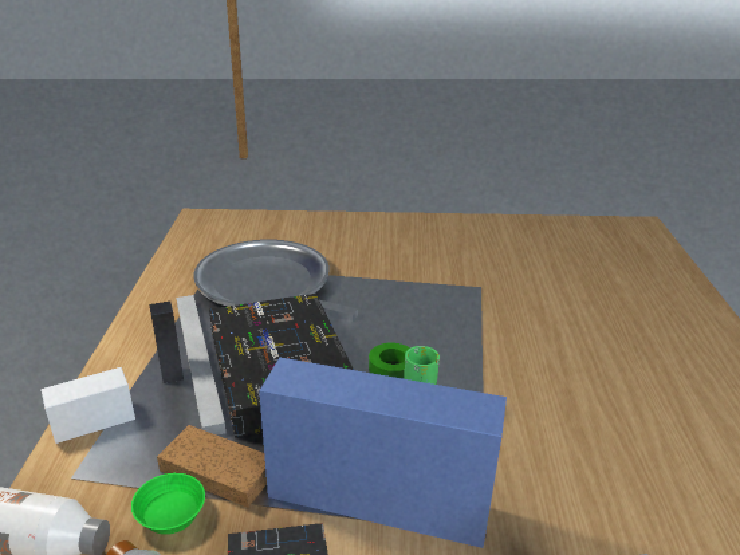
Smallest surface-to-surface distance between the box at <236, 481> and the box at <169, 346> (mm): 104
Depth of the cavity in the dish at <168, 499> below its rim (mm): 15
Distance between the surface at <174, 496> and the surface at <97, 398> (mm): 144
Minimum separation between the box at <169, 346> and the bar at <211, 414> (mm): 10
